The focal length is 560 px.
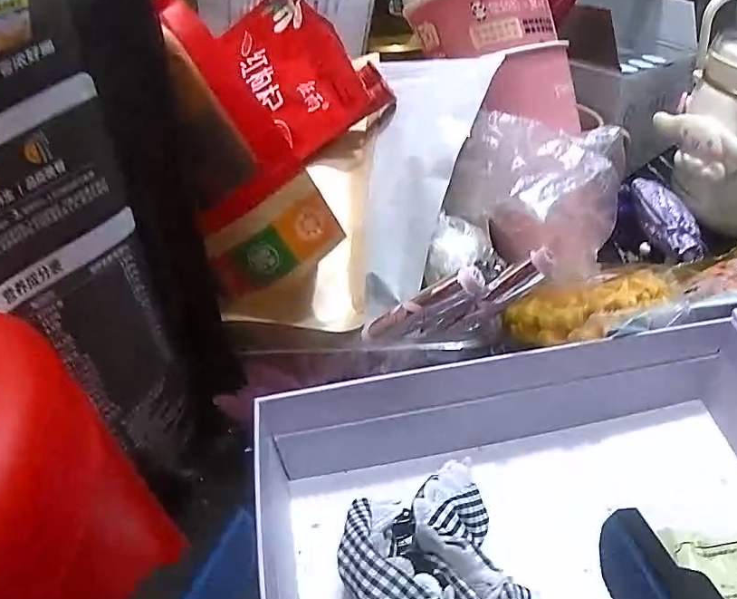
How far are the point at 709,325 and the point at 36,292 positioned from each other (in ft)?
0.89

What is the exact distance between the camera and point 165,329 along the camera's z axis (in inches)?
8.02

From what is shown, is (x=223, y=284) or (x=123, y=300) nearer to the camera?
(x=123, y=300)

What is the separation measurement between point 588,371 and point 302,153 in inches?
6.90

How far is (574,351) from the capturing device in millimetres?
217

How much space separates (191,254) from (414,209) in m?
0.10

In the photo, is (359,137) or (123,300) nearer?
(123,300)

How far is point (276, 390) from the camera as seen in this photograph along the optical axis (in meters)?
0.25

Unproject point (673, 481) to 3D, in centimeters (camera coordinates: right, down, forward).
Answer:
(14.0, 8.1, 21.8)

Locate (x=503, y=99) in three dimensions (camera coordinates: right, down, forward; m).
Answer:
(0.065, -0.101, 0.259)

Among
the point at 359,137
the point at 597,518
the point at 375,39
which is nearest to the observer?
the point at 597,518

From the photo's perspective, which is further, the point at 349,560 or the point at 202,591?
the point at 349,560

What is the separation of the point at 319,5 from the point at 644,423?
0.31 metres

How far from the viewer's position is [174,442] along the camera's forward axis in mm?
221

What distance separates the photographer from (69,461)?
0.10m

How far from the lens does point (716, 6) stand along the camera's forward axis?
299 mm

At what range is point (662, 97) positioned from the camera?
0.42m

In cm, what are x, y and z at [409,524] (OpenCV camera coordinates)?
(1.3, 7.2, 16.8)

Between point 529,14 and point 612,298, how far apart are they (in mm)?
158

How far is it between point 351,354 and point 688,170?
0.29 m

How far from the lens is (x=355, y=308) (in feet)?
0.79

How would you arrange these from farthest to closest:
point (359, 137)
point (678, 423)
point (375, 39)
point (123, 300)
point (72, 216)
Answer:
1. point (375, 39)
2. point (359, 137)
3. point (678, 423)
4. point (123, 300)
5. point (72, 216)

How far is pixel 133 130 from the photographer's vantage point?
0.17m
